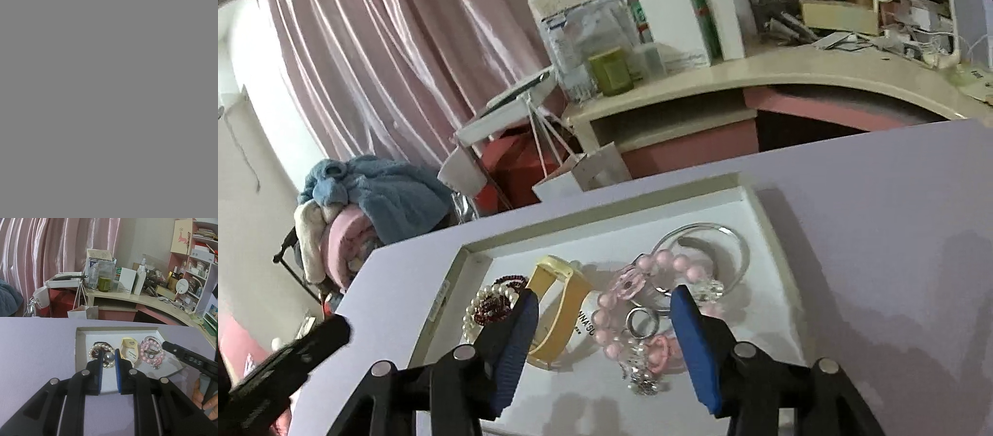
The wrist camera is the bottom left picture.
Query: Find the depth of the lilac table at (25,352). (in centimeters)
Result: I'd say 21.1 centimeters.
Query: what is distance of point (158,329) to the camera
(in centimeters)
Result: The camera is 36.7 centimeters from point (158,329).
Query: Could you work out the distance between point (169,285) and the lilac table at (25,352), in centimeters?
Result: Roughly 131.0 centimeters in a straight line.
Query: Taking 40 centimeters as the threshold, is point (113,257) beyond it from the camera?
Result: Yes.
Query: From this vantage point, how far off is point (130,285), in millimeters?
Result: Roughly 716 millimeters.
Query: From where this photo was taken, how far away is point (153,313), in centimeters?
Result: I'd say 71.6 centimeters.
